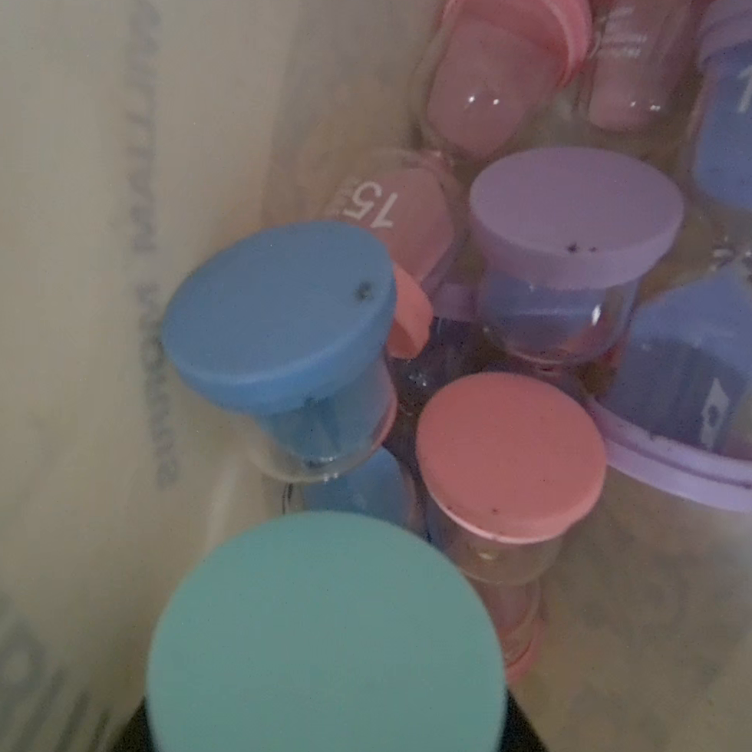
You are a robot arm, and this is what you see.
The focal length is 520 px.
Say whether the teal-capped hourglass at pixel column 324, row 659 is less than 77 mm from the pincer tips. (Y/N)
Y.
